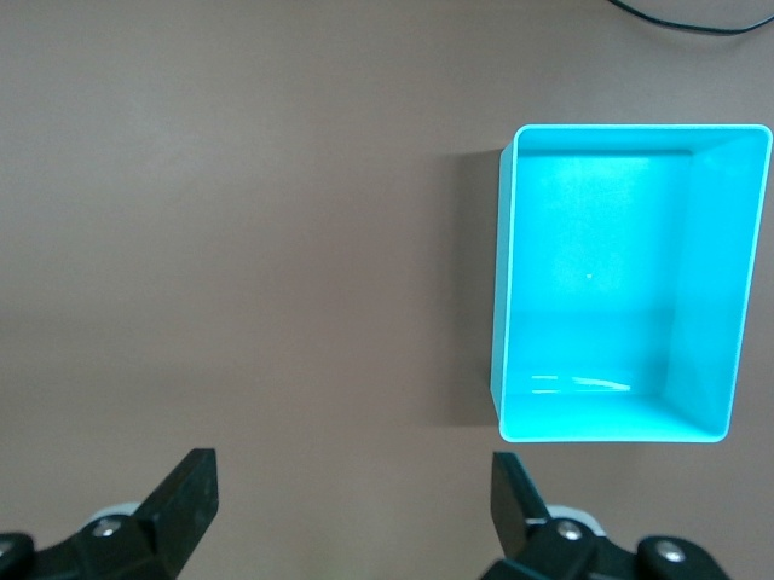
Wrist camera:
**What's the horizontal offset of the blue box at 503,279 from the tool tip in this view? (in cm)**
Just about 13.4 centimeters to the right.

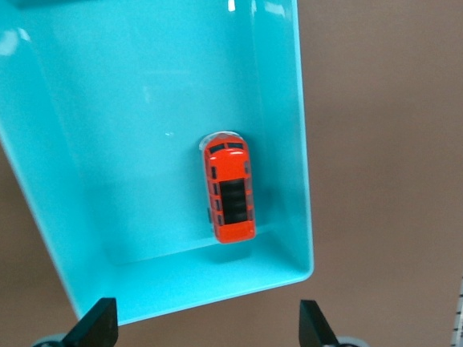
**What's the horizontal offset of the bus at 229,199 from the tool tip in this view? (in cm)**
Just about 1.1 centimeters to the right.

